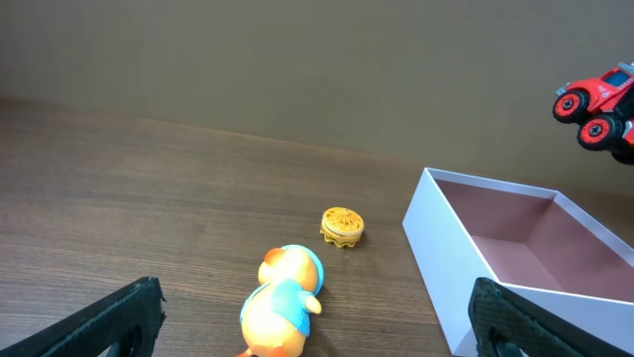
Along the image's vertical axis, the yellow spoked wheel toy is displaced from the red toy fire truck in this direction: down.
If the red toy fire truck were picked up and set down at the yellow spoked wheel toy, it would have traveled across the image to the left.
